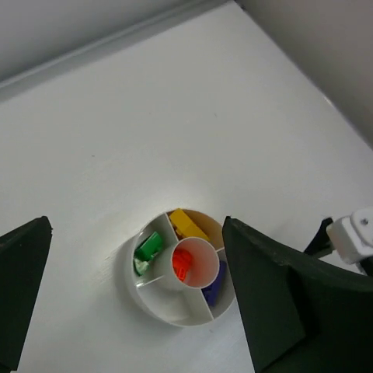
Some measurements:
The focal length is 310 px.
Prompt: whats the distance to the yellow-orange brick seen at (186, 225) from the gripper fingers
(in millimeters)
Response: 245 mm.

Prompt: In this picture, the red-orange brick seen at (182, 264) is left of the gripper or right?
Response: Right.

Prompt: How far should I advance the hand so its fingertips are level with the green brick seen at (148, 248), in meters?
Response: 0.116 m.

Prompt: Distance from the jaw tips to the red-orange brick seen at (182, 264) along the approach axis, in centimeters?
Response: 10.6 cm.

